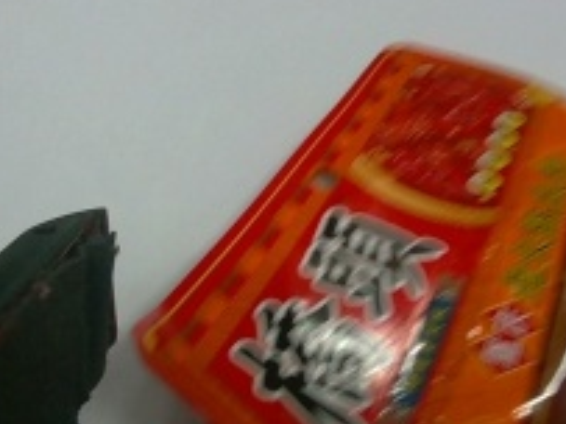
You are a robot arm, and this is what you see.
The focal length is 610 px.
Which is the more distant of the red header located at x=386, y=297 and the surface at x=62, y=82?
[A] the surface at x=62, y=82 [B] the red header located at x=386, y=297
A
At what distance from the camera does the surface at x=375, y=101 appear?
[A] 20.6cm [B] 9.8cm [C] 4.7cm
A
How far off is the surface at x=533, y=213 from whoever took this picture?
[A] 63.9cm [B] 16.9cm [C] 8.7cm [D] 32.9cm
B
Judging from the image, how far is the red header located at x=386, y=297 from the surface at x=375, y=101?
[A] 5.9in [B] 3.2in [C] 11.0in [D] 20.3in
B
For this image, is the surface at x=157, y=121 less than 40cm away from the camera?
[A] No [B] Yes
B
